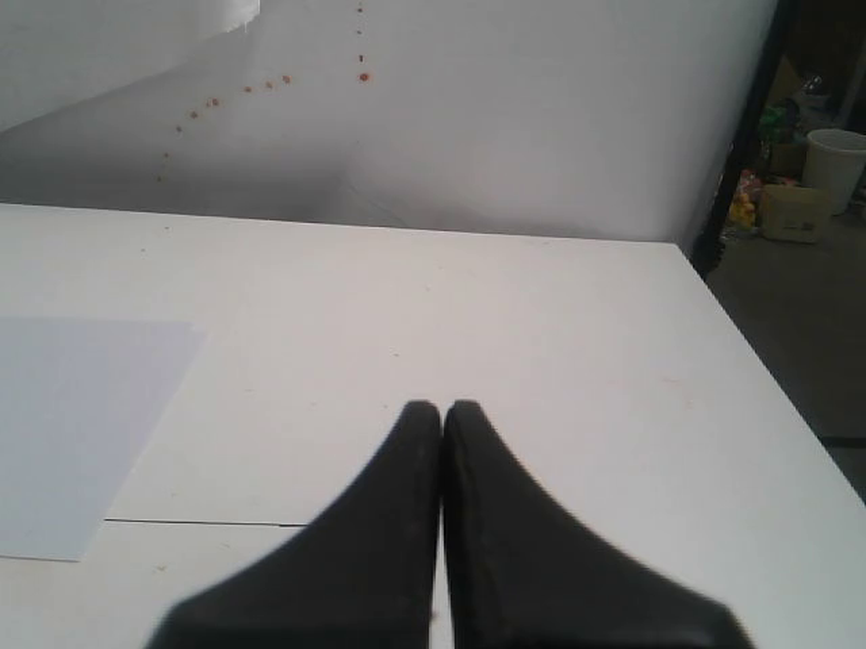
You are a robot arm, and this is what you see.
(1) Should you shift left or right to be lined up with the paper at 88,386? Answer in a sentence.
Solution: The answer is left.
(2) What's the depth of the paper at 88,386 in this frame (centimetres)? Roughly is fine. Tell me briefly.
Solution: 46 cm, roughly.
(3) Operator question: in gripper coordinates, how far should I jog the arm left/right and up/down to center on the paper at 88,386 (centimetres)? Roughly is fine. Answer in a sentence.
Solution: It's 23 cm left and 14 cm down.
